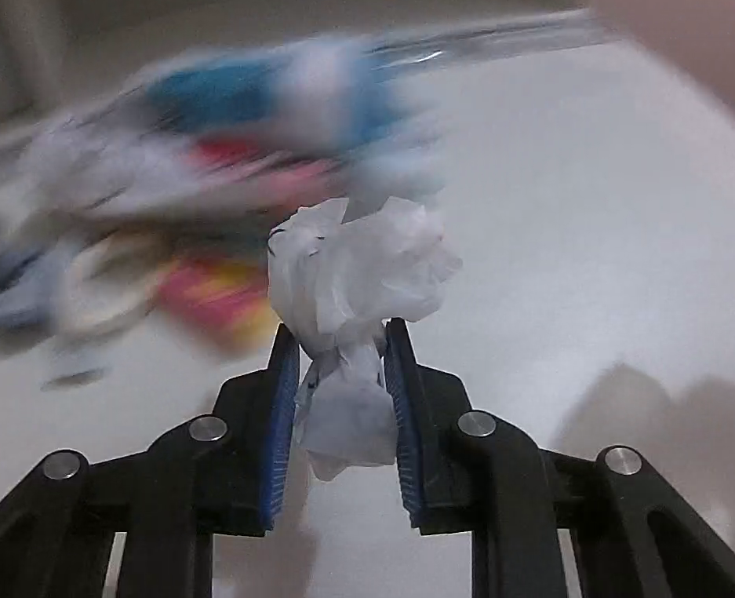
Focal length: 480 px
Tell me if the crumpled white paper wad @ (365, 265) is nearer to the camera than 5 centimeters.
no
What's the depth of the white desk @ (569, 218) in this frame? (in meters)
Close to 0.235 meters.
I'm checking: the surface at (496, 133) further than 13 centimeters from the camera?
yes
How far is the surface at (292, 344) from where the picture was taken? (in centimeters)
10.7 centimeters.
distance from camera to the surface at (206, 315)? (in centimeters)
The surface at (206, 315) sits about 18.2 centimeters away.
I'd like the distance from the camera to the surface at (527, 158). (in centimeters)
26.2 centimeters or so.
